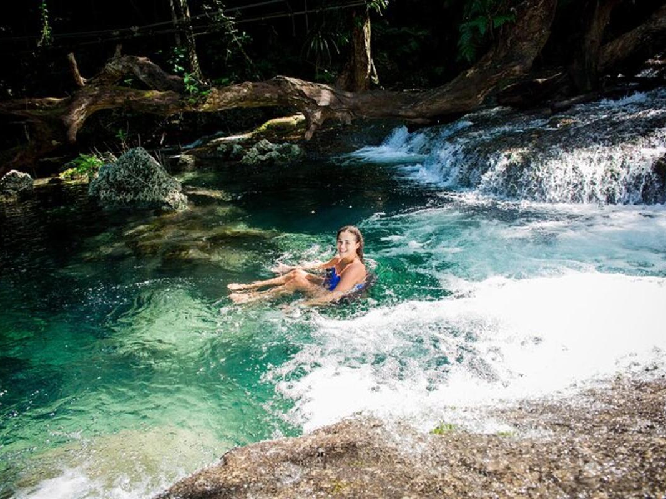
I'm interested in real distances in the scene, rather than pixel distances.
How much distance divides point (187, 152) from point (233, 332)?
41.6 ft

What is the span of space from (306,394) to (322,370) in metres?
0.32

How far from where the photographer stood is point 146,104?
259 inches

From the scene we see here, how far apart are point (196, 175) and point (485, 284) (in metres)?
10.2

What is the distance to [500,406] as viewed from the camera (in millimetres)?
2820

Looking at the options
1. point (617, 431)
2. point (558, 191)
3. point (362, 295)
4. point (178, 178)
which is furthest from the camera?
point (178, 178)

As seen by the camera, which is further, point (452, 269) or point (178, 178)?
point (178, 178)

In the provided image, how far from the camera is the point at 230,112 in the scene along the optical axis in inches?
708

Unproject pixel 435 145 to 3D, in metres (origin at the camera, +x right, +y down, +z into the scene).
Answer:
(2.87, -2.89, 12.00)

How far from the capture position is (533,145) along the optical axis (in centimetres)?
869

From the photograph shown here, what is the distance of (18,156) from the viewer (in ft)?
21.3

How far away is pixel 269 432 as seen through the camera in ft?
10.5

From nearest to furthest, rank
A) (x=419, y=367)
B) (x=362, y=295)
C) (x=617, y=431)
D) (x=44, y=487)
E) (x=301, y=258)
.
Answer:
(x=617, y=431)
(x=44, y=487)
(x=419, y=367)
(x=362, y=295)
(x=301, y=258)

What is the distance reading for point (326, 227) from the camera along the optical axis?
789 cm

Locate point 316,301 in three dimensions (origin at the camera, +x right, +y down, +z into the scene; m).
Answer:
(-0.19, 0.59, 4.91)

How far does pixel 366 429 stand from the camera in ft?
8.52

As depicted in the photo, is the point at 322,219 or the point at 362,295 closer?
the point at 362,295

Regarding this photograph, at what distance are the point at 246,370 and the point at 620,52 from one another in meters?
10.9

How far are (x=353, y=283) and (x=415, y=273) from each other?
1204 mm

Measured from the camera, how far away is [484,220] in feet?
24.0

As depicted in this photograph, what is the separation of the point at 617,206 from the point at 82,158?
50.7 ft

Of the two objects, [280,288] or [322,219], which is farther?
[322,219]

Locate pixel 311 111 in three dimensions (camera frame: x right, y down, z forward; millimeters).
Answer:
(-340, -2150, 6766)
